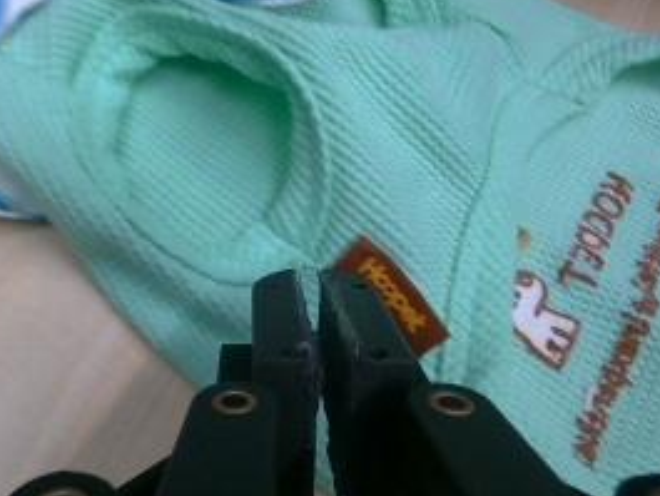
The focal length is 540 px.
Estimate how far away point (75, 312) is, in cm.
12.9
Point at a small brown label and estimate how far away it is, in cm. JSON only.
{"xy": [364, 262], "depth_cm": 10.5}
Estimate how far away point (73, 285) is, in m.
0.132
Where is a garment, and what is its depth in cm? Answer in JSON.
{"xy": [549, 150], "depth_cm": 15.2}
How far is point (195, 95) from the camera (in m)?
0.126
